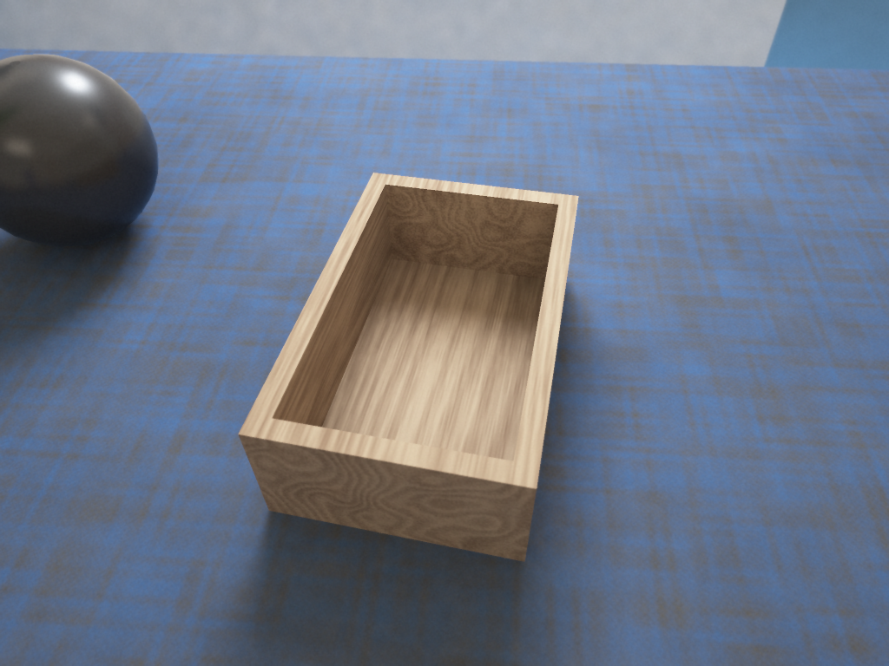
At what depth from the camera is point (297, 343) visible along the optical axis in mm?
177

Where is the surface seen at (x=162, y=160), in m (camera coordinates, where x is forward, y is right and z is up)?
(0.303, -0.126, 0.077)

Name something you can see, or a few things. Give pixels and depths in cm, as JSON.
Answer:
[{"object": "ball", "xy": [70, 152], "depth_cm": 21.9}]

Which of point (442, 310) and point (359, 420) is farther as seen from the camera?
point (442, 310)

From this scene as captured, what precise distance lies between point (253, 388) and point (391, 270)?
0.066m

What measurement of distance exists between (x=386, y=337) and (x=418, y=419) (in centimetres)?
3.5

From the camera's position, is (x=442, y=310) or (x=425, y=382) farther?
(x=442, y=310)

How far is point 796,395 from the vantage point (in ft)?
0.680

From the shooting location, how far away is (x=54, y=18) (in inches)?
26.92

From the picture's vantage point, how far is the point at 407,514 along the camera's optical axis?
0.549 ft

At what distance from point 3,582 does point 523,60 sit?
634 millimetres

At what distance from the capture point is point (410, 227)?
0.237m

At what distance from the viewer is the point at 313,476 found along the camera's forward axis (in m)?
0.164

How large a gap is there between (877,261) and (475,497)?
0.190 m

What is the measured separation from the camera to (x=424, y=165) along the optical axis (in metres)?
0.297

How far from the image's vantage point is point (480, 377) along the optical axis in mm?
210

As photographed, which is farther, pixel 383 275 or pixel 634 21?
pixel 634 21

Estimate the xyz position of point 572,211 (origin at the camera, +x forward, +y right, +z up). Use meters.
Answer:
(0.214, 0.040, 0.038)
